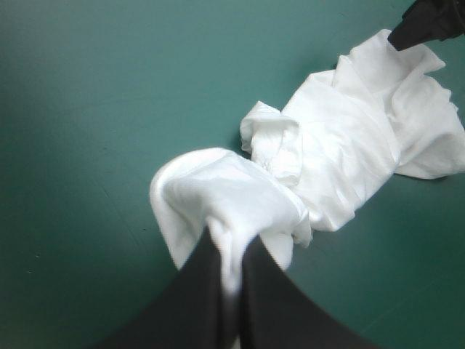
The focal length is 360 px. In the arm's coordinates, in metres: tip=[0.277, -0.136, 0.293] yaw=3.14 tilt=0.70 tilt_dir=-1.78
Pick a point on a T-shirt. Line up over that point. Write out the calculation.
T-shirt: at (341, 145)
Spot straight below the gripper: (192, 267)
Error right in the image ≈ 0.138 m
Error up in the image ≈ 0.106 m
Image right, in the arm's axes = (cos(yaw), sin(yaw)) = (cos(3.14), sin(3.14)) = (-1.000, 0.002)
Image up, in the arm's axes = (-sin(yaw), cos(yaw)) = (-0.002, -1.000)
Move = error right × image right + error up × image up = 0.138 × (-1.000, 0.002) + 0.106 × (-0.002, -1.000) = (-0.138, -0.106) m
New position = tip + move = (0.277, -0.136) + (-0.138, -0.106) = (0.139, -0.242) m
Distance to move = √((-0.138)² + (-0.106)²) = 0.174 m
Lined up before moving (within 0.02 m)? 0.174 ≥ 0.02, so no
